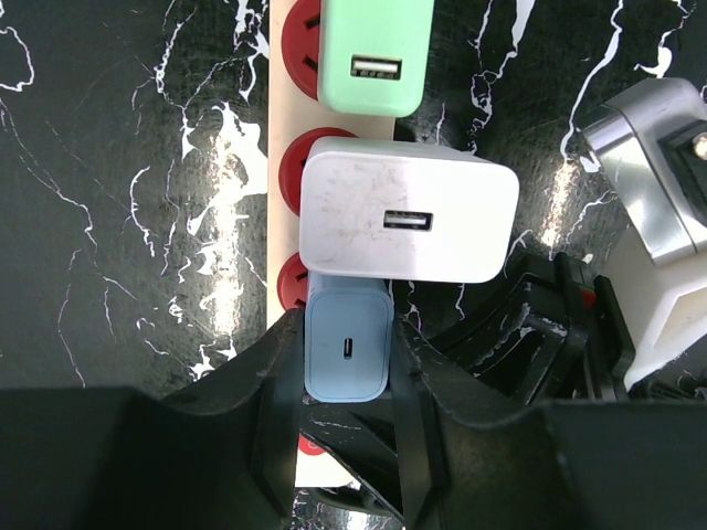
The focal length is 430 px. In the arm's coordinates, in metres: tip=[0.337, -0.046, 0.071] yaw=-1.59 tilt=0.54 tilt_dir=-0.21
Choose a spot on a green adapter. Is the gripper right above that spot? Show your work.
Green adapter: pixel (373, 41)
Going straight down, the gripper lands at: (349, 324)
Gap right in the picture ≈ 0.003 m
Gap up in the picture ≈ 0.086 m
Picture right, in the arm's axes = (cos(yaw), sin(yaw)) = (cos(-1.59), sin(-1.59)) = (-0.019, -1.000)
Picture up, in the arm's axes = (-sin(yaw), cos(yaw)) = (1.000, -0.019)
Move = gap right × picture right + gap up × picture up = 0.003 × (-0.019, -1.000) + 0.086 × (1.000, -0.019) = (0.086, -0.005) m
Goal = tip + move = (0.337, -0.046) + (0.086, -0.005) = (0.423, -0.051) m
Length of the move = √(0.086² + (-0.005)²) = 0.086 m
Lined up (within 0.02 m)? 0.086 ≥ 0.02, so no
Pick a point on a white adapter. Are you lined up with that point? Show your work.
White adapter: pixel (396, 210)
Going straight down, the gripper lands at: (349, 324)
Gap right in the picture ≈ 0.007 m
Gap up in the picture ≈ 0.047 m
Picture right, in the arm's axes = (cos(yaw), sin(yaw)) = (cos(-1.59), sin(-1.59)) = (-0.019, -1.000)
Picture up, in the arm's axes = (-sin(yaw), cos(yaw)) = (1.000, -0.019)
Move = gap right × picture right + gap up × picture up = 0.007 × (-0.019, -1.000) + 0.047 × (1.000, -0.019) = (0.047, -0.008) m
Goal = tip + move = (0.337, -0.046) + (0.047, -0.008) = (0.384, -0.054) m
Length of the move = √(0.047² + (-0.008)²) = 0.048 m
Lined up (within 0.02 m)? 0.048 ≥ 0.02, so no
